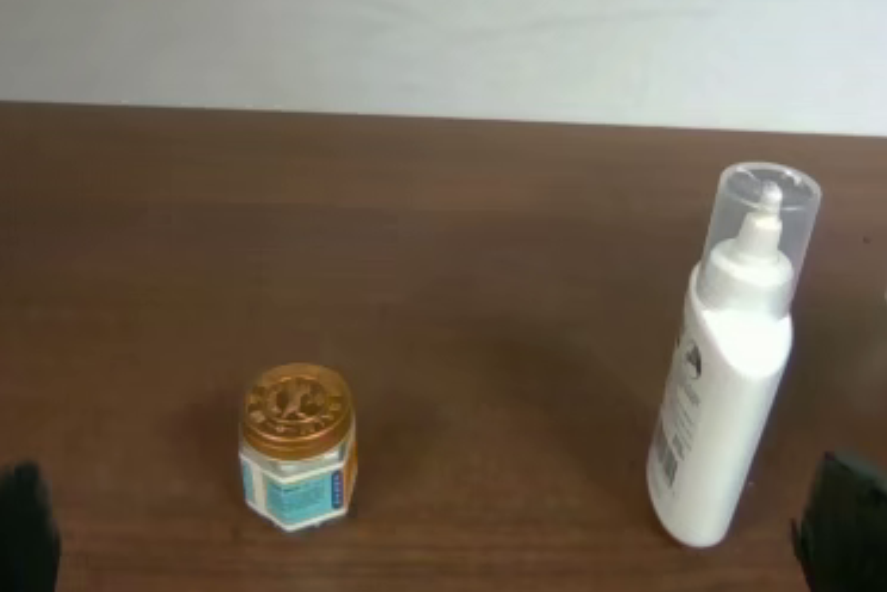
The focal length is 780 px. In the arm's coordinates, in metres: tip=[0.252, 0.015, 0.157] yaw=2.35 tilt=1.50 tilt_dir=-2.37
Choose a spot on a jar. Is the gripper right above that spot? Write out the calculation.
Jar: at (299, 457)
Where the gripper would land: below the image
Gap right in the image: about -0.043 m
Gap up in the image: about 0.124 m
Image right, in the arm's axes = (cos(yaw), sin(yaw)) = (cos(2.35), sin(2.35)) = (-0.703, 0.711)
Image up, in the arm's axes = (-sin(yaw), cos(yaw)) = (-0.711, -0.703)
Move = gap right * image right + gap up * image up = -0.043 * (-0.703, 0.711) + 0.124 * (-0.711, -0.703) = (-0.058, -0.118) m
Target = tip + move = (0.252, 0.015) + (-0.058, -0.118) = (0.194, -0.103) m
Distance to move = sqrt((-0.058)^2 + (-0.118)^2) = 0.131 m
Lined up (within 0.02 m)? 0.131 >= 0.02, so no
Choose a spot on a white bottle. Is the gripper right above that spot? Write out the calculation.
White bottle: at (733, 342)
Where the gripper would land: below the image
Gap right in the image: about 0.094 m
Gap up in the image: about 0.122 m
Image right, in the arm's axes = (cos(yaw), sin(yaw)) = (cos(2.35), sin(2.35)) = (-0.703, 0.711)
Image up, in the arm's axes = (-sin(yaw), cos(yaw)) = (-0.711, -0.703)
Move = gap right * image right + gap up * image up = 0.094 * (-0.703, 0.711) + 0.122 * (-0.711, -0.703) = (-0.153, -0.019) m
Target = tip + move = (0.252, 0.015) + (-0.153, -0.019) = (0.099, -0.004) m
Distance to move = sqrt((-0.153)^2 + (-0.019)^2) = 0.154 m
Lined up (within 0.02 m)? 0.154 >= 0.02, so no
